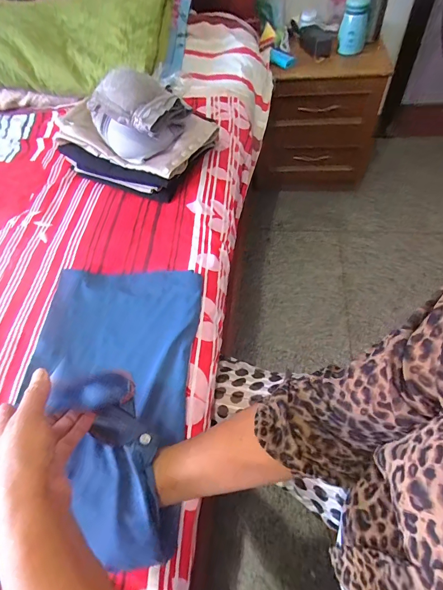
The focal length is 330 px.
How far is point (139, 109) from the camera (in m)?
0.59
